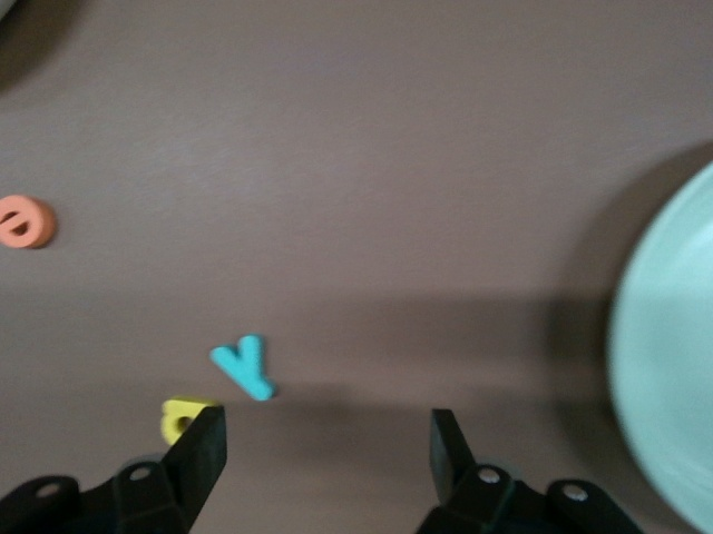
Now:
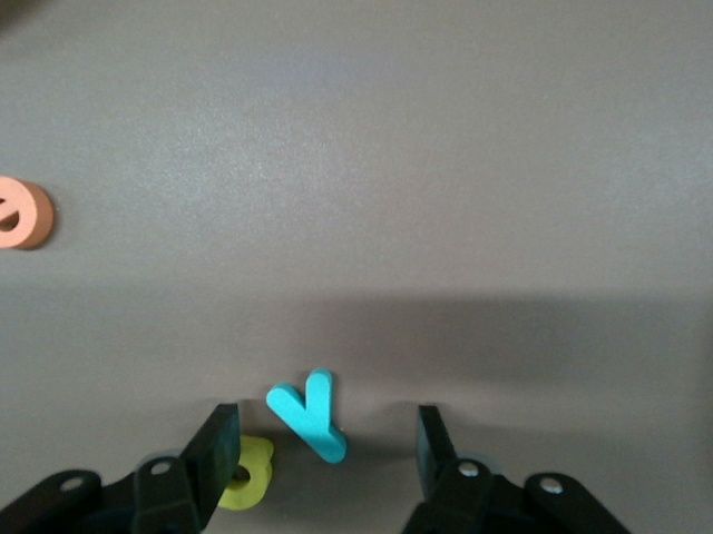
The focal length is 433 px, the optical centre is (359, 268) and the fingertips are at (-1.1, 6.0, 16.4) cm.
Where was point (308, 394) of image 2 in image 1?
[241, 350]
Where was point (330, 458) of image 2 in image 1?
[258, 397]
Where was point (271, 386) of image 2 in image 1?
[213, 347]
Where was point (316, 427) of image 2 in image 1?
[248, 374]
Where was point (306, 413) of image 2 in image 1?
[240, 364]
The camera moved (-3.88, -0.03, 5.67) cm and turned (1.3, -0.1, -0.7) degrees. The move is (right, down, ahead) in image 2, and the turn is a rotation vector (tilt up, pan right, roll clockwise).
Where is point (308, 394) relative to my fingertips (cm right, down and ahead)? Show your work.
Match in image 1: (241, 350)
Lens distortion: small
Without the rotation = (241, 350) rotated by (-1.3, 0.1, 0.7) degrees = (240, 359)
Shift in x = 240 − 308 = -68 px
Pixels from centre = 240 − 359 = -119 px
Depth = (focal length × move right − pixels from centre × move ahead) ÷ shift = (433 × (-3.88) − (-119) × 5.67) ÷ (-68) = (-1680.04 − (-674.73)) ÷ (-68) = -1005.31 ÷ (-68) = 14.8 cm
Right of the camera = (x − centre x) × depth ÷ focal length = (308 − 359) × 14.8 ÷ 433 = -1.7 cm
Down from the camera = (y − centre y) × depth ÷ focal length = (394 − 268) × 14.8 ÷ 433 = 4.3 cm
From the fingertips = (right, down, depth) − fingertips = (-1.7, 4.3, 14.8) − (-1.1, 6.0, 16.4) = (-0.6, -1.7, -1.6) cm
Is that point where the fingertips would close? no
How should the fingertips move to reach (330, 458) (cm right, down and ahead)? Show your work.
Match in image 1: (258, 397)
Lens distortion: small
Without the rotation = (258, 397) rotated by (-1.3, 0.1, 0.7) degrees = (256, 406)
Shift in x = 256 − 330 = -74 px
Pixels from centre = 256 − 359 = -103 px
Depth = (focal length × move right − pixels from centre × move ahead) ÷ shift = (433 × (-3.88) − (-103) × 5.67) ÷ (-74) = (-1680.04 − (-584.01)) ÷ (-74) = -1096.03 ÷ (-74) = 14.8 cm
Right of the camera = (x − centre x) × depth ÷ focal length = (330 − 359) × 14.8 ÷ 433 = -1.0 cm
Down from the camera = (y − centre y) × depth ÷ focal length = (458 − 268) × 14.8 ÷ 433 = 6.5 cm
From the fingertips = (right, down, depth) − fingertips = (-1.0, 6.5, 14.8) − (-1.1, 6.0, 16.4) = (0.1, 0.5, -1.6) cm
Is that point where the fingertips would close? yes
